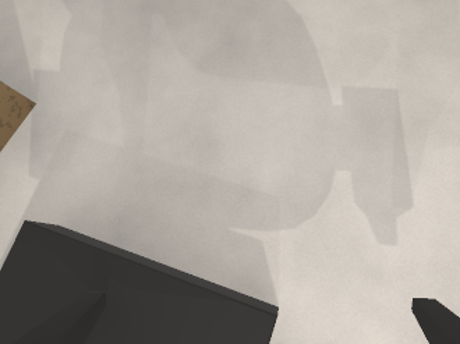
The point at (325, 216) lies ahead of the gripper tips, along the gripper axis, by 3.5 cm.
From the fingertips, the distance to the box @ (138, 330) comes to 4.3 cm.
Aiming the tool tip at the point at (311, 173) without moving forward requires 2.3 cm right and 3.4 cm up.
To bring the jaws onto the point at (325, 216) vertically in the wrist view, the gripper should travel 1.7 cm up.
